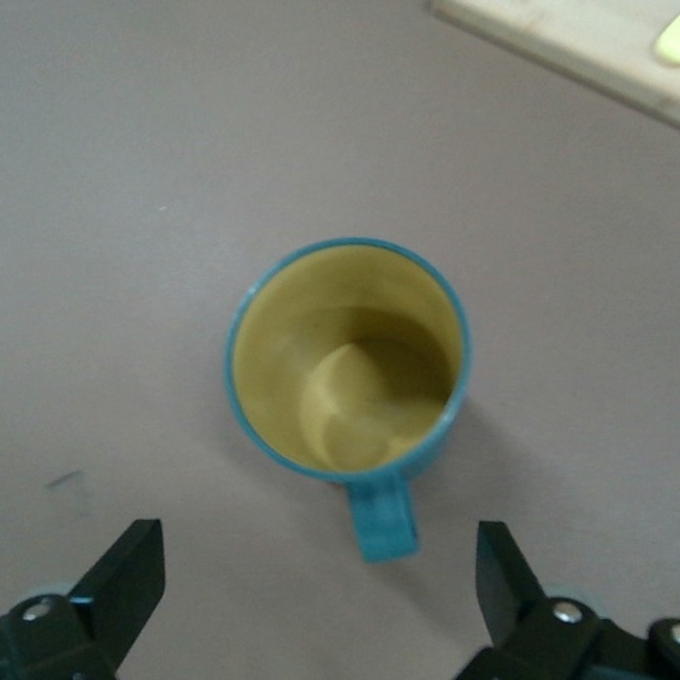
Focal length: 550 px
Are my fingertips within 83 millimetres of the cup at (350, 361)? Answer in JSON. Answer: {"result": false}
